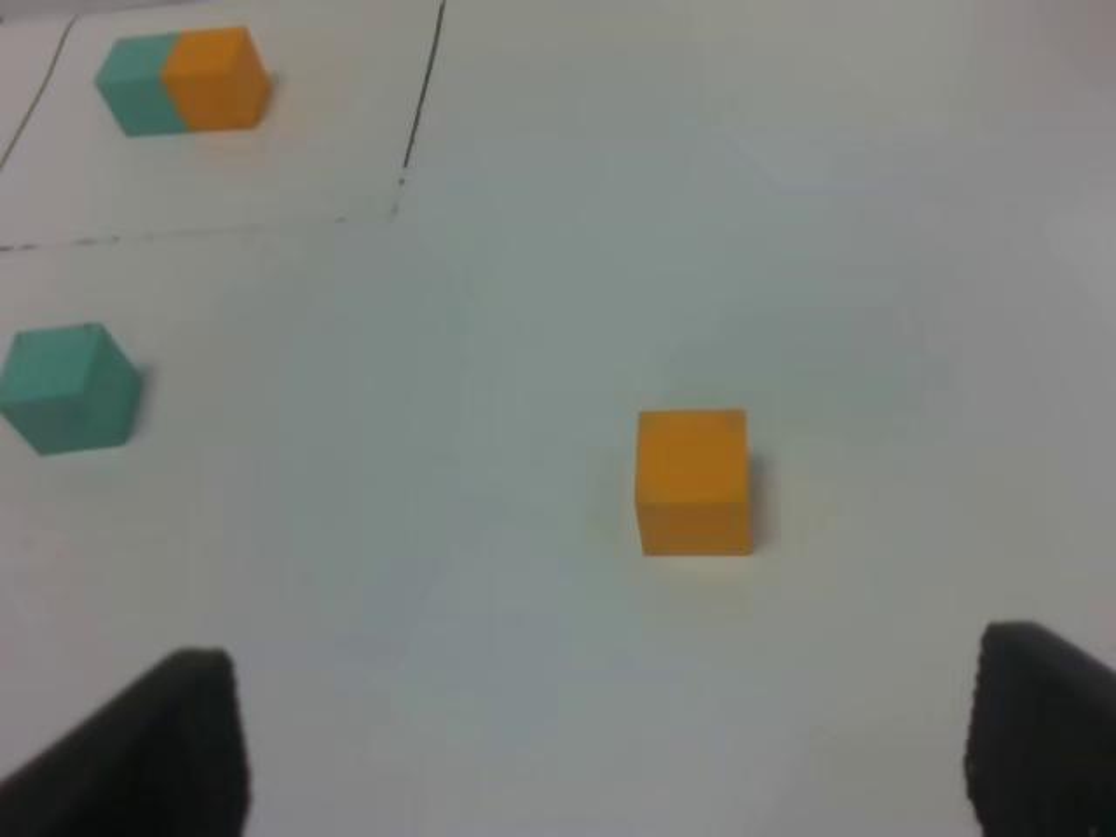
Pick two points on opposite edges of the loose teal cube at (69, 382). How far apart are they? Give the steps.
Real size ~ 5.4 cm
Edges: (63, 328), (78, 451)
Apparent size = sqrt((78 - 63)**2 + (451 - 328)**2) = 124 px
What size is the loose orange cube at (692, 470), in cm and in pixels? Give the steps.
Real size ~ 5.4 cm
Edges: (691, 410), (695, 554)
Apparent size = sqrt((695 - 691)**2 + (554 - 410)**2) = 144 px
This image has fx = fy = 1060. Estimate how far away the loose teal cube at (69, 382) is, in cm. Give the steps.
Depth = focal length * real size / apparent size = 1060 * 5.4 / 124 = 46.2 cm
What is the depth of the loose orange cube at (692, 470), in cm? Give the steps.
Depth = focal length * real size / apparent size = 1060 * 5.4 / 144 = 39.8 cm
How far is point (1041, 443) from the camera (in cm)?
41.3
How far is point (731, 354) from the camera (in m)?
0.459
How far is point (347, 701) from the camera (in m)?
0.380
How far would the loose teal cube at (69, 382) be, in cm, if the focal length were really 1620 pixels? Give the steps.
Depth = focal length * real size / apparent size = 1620 * 5.4 / 124 = 70.5 cm
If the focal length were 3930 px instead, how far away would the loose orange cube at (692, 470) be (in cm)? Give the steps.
Depth = focal length * real size / apparent size = 3930 * 5.4 / 144 = 147.4 cm
